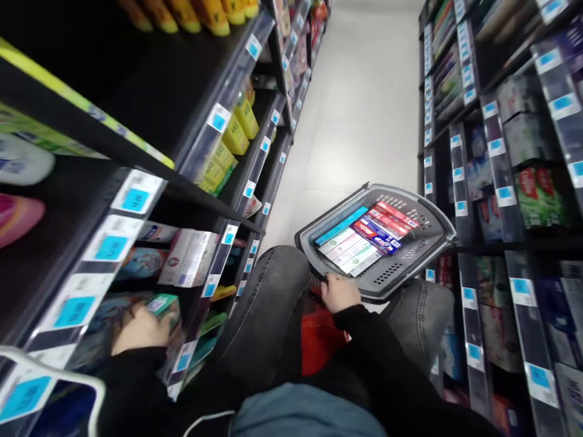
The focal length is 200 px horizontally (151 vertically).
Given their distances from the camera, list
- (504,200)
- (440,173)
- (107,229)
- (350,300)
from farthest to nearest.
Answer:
(440,173)
(504,200)
(350,300)
(107,229)

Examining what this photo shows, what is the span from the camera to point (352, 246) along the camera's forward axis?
2.693ft

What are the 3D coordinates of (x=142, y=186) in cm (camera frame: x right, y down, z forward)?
(-22.0, -6.3, 31.4)

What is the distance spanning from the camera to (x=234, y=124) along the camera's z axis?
0.62 m

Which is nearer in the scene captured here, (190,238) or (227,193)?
(190,238)

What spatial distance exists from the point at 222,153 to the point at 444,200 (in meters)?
1.04

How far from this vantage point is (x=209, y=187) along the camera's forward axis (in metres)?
0.64

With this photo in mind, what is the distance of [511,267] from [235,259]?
3.161ft

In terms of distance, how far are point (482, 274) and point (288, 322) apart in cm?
65.6

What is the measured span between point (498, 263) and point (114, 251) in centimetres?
93.0

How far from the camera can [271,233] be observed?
3.416 feet

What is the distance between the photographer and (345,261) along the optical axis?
2.610 ft

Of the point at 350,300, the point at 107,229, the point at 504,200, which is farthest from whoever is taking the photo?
the point at 504,200

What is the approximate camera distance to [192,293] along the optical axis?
1.869 feet

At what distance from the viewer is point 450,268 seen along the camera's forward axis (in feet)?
2.48

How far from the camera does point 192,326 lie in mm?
560

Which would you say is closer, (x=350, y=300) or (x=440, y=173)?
(x=350, y=300)

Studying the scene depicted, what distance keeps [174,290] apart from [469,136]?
4.320 feet

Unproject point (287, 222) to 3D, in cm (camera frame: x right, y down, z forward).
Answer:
(-1.8, 2.7, 108.9)

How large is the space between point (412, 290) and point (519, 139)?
2.170ft

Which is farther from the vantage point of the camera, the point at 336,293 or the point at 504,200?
the point at 504,200

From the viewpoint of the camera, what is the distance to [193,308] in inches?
22.34

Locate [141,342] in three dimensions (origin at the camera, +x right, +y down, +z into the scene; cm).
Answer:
(-23.5, 26.1, 33.8)
